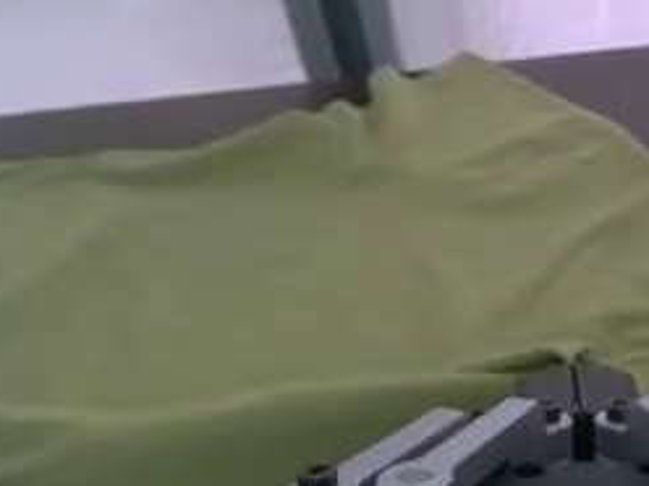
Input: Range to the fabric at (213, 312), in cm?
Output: 51 centimetres
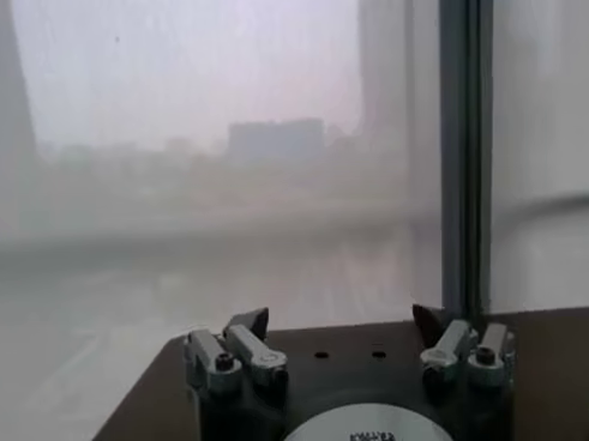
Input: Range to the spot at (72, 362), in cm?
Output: 78 centimetres
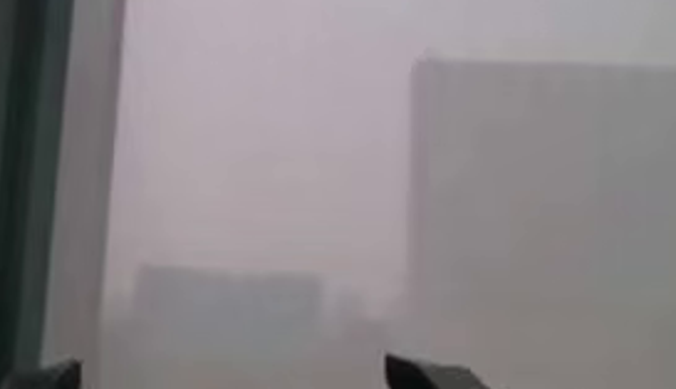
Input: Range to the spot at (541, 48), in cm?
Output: 100 centimetres
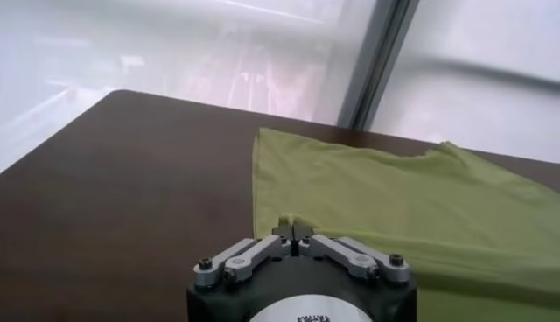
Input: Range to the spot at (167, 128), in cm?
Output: 52 centimetres
